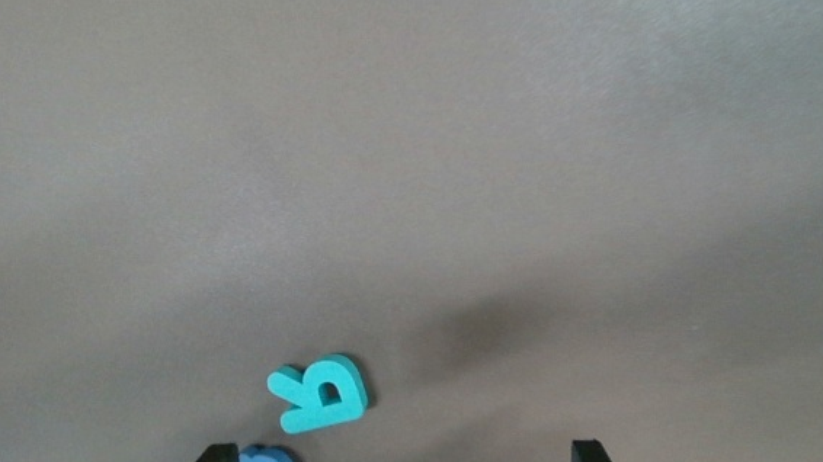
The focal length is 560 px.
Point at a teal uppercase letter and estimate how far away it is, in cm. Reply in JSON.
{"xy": [319, 408], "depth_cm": 21.4}
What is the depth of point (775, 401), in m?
0.20
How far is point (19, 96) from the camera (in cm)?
22.2
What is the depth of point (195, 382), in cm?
22.8
